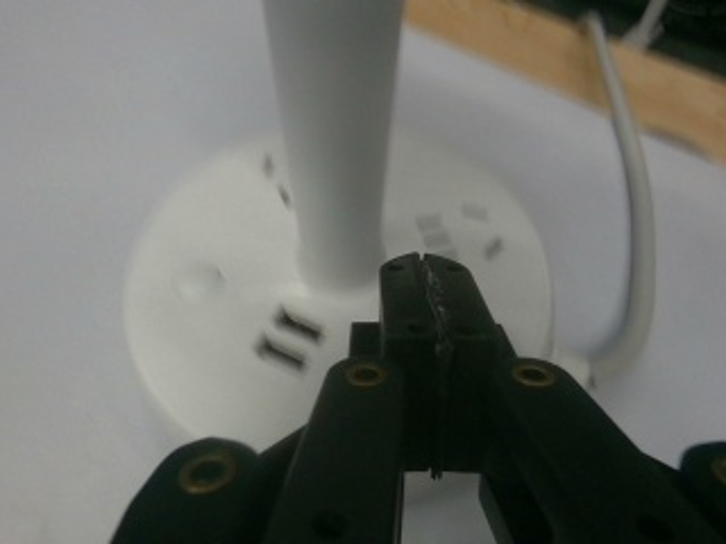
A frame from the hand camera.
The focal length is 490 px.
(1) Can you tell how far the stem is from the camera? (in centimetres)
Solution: Approx. 8.8 centimeters
